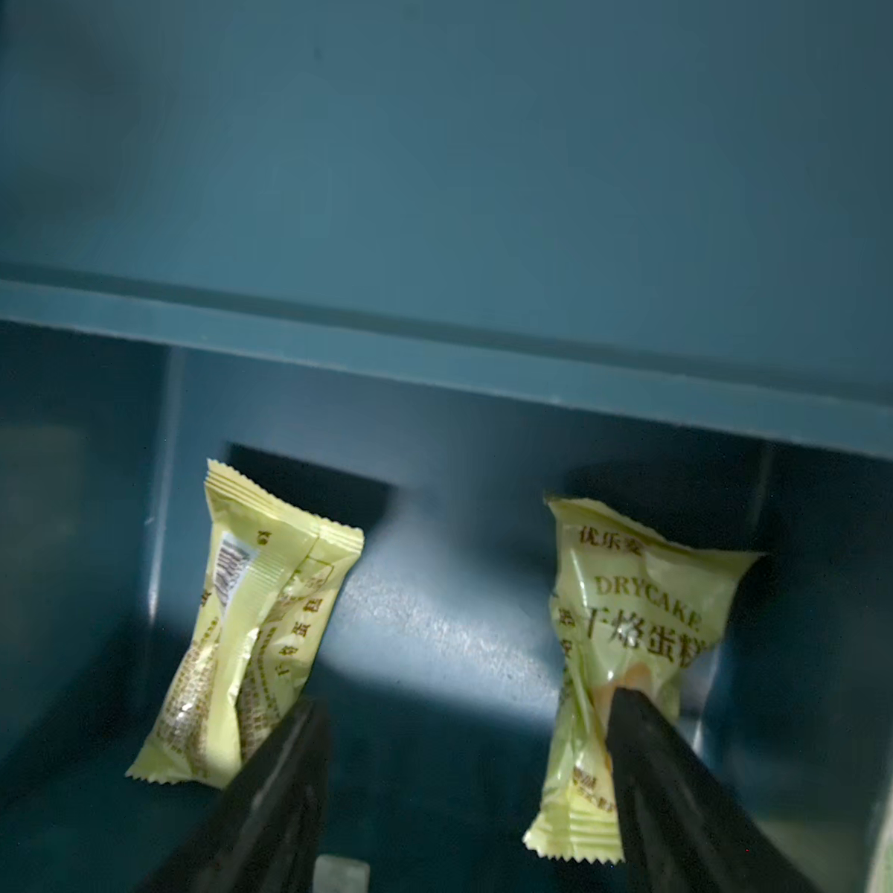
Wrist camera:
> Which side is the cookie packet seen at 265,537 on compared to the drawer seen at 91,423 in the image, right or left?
Right
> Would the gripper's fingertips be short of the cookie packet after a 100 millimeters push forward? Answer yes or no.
No
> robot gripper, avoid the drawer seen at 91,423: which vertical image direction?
Down
